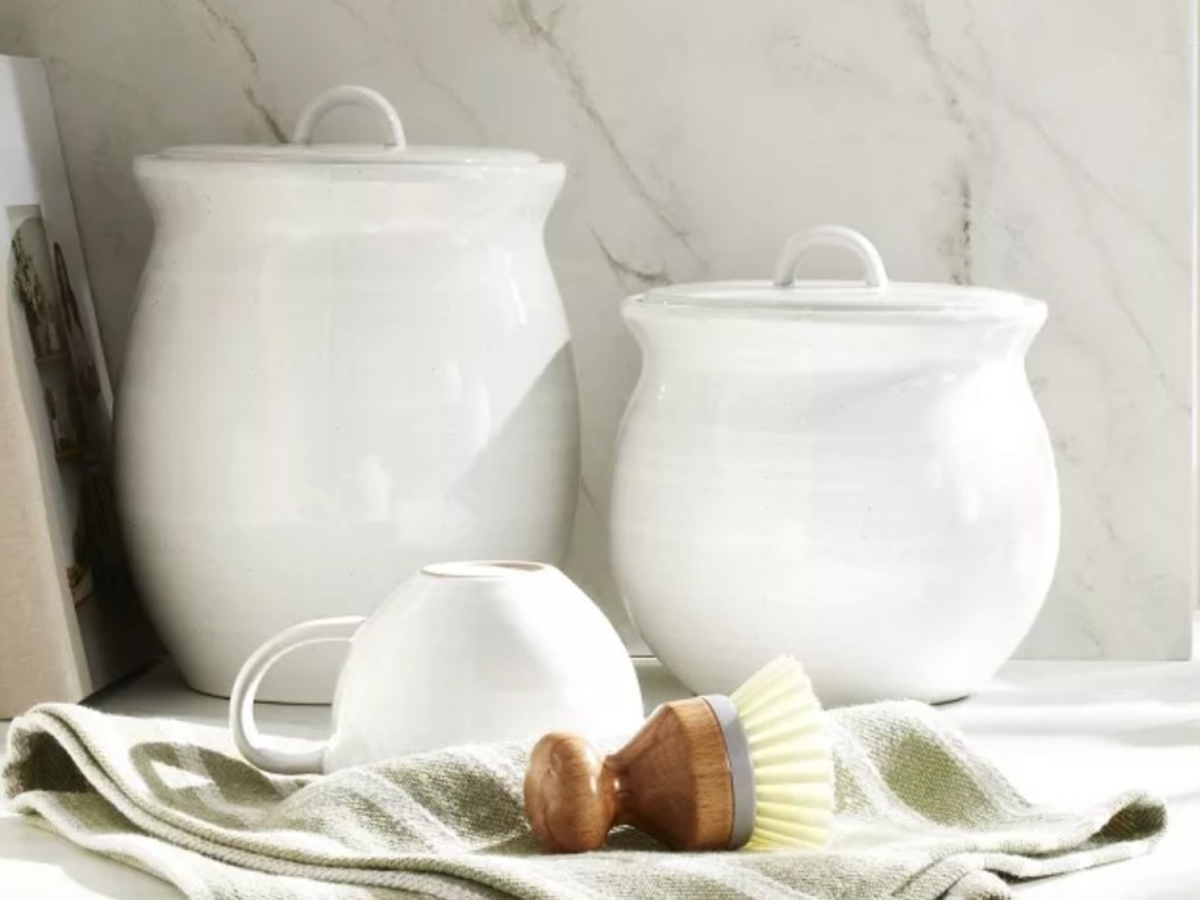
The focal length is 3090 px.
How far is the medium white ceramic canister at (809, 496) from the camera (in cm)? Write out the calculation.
Opposite edges: (836, 226), (836, 706)
Physical size parallel to the image plane ≈ 18.8 cm
Size in pixels = 706 − 226 = 480 px
Depth = focal length × physical size / size in pixels = 3090 × 18.8 / 480 = 121.0 cm
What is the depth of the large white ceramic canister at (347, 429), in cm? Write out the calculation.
Opposite edges: (347, 86), (347, 616)
Physical size parallel to the image plane ≈ 21.2 cm
Size in pixels = 616 − 86 = 530 px
Depth = focal length × physical size / size in pixels = 3090 × 21.2 / 530 = 123.6 cm
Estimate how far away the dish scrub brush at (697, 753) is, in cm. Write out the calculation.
Opposite edges: (524, 774), (835, 773)
Physical size parallel to the image plane ≈ 10.2 cm
Size in pixels = √((835 − 524)² + (774 − 773)²) = 311 px
Depth = focal length × physical size / size in pixels = 3090 × 10.2 / 311 = 101.3 cm
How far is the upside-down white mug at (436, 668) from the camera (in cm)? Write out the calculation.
Opposite edges: (229, 706), (633, 662)
Physical size parallel to the image plane ≈ 13.9 cm
Size in pixels = √((633 − 229)² + (706 − 662)²) = 406 px
Depth = focal length × physical size / size in pixels = 3090 × 13.9 / 406 = 105.8 cm
